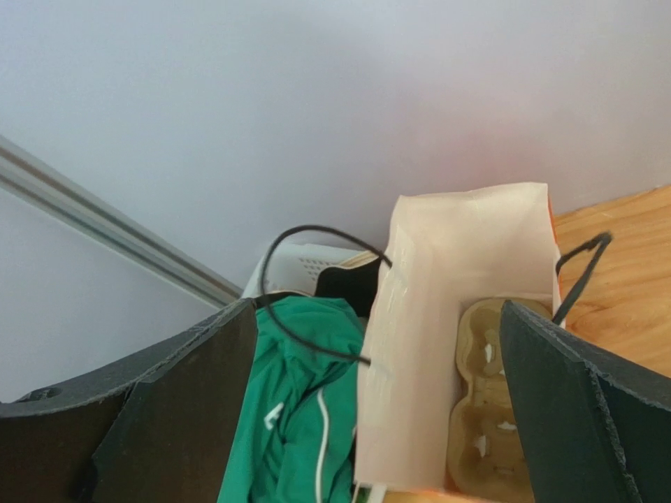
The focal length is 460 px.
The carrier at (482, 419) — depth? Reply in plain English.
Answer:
The carrier at (482, 419) is at a depth of 45.5 cm.
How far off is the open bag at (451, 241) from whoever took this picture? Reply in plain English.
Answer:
The z-distance from the camera to the open bag at (451, 241) is 41.2 cm.
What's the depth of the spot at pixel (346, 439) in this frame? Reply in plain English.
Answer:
The spot at pixel (346, 439) lies at roughly 41.3 cm from the camera.
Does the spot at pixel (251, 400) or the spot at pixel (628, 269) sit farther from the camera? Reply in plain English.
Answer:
In this photo, of the spot at pixel (251, 400) and the spot at pixel (628, 269), the more distant one is the spot at pixel (628, 269).
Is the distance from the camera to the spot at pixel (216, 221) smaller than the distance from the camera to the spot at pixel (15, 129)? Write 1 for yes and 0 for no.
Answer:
0
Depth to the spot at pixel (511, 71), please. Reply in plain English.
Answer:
The camera sees the spot at pixel (511, 71) at a depth of 39.0 cm.
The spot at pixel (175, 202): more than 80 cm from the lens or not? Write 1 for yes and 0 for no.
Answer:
0
